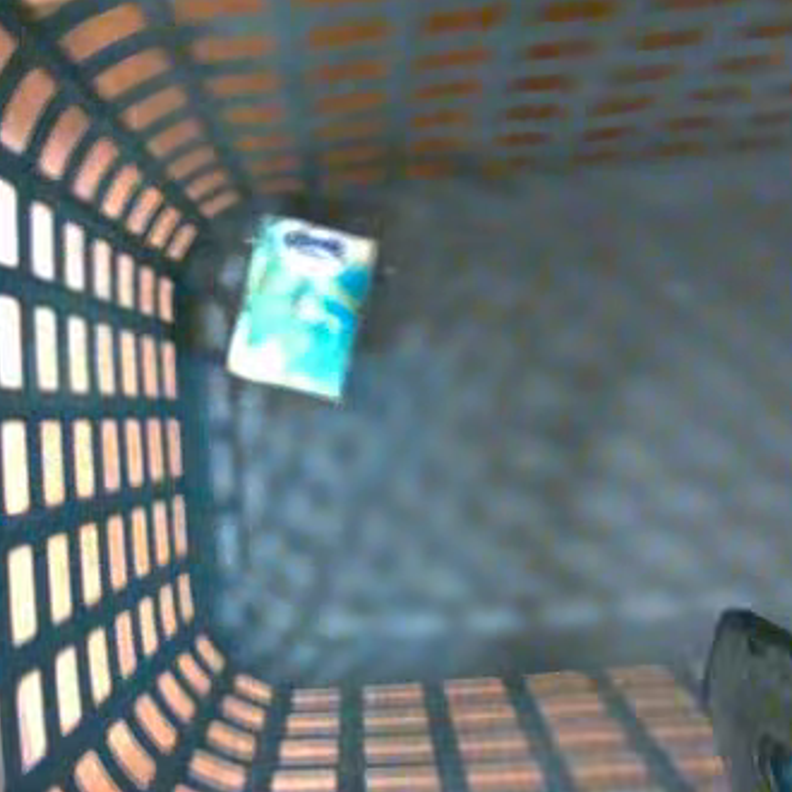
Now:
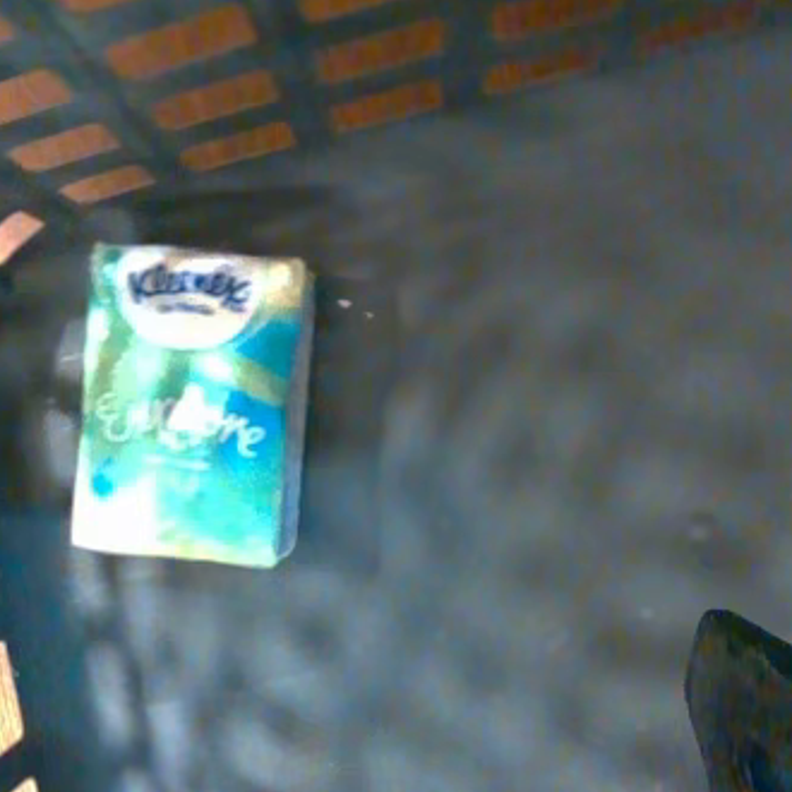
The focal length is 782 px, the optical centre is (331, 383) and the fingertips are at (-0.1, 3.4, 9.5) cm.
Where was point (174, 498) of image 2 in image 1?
[293, 353]
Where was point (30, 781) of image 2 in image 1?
[179, 495]
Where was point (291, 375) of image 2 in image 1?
[361, 299]
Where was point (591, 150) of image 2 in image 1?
[532, 210]
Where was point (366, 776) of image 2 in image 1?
[359, 530]
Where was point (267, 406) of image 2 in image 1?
[349, 313]
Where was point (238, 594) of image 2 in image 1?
[305, 420]
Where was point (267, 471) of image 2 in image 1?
[343, 347]
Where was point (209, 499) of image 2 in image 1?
[311, 357]
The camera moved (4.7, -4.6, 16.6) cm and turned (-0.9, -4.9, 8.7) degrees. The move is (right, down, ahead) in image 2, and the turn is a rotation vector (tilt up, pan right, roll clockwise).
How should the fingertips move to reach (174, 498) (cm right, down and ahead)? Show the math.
Same point in image 1: (293, 353)
Lens distortion: small
Corrected for the turn = (293, 353) rotated by (0.9, 4.9, -8.7) degrees = (355, 342)
Parallax in x = 355 - 174 = 181 px
Pixels from centre = 355 - 331 = 24 px
Depth = (focal length * move right - pixels from centre * move ahead) / parallax = (782 * 4.7 - 24 * 16.6) / 181 = (3675.4 - 398.4) / 181 = 3277 / 181 = 18.1 cm
Right of the camera = (x - centre x) * depth / focal length = (174 - 331) * 18.1 / 782 = -3.6 cm
Down from the camera = (y - centre y) * depth / focal length = (498 - 383) * 18.1 / 782 = 2.7 cm
Offset = (right, down, depth) - fingertips = (-3.6, 2.7, 18.1) - (-0.1, 3.4, 9.5) = (-3.5, -0.7, 8.6) cm
Between the fingers? no
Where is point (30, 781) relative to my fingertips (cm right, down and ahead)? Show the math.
Same point in image 1: (179, 495)
Lens distortion: small
Corrected for the turn = (179, 495) rotated by (0.9, 4.9, -8.7) degrees = (265, 498)
Parallax in y = 498 - 781 = -283 px
Pixels from centre = 498 - 383 = 115 px
Depth = (focal length * move down - pixels from centre * move ahead) / parallax = (782 * (-4.6) - 115 * 16.6) / (-283) = (-3597.2 - 1909) / (-283) = -5506.2 / (-283) = 19.5 cm
Right of the camera = (x - centre x) * depth / focal length = (30 - 331) * 19.5 / 782 = -7.5 cm
Down from the camera = (y - centre y) * depth / focal length = (781 - 383) * 19.5 / 782 = 9.9 cm
Offset = (right, down, depth) - fingertips = (-7.5, 9.9, 19.5) - (-0.1, 3.4, 9.5) = (-7.4, 6.5, 10.0) cm
Between the fingers? no
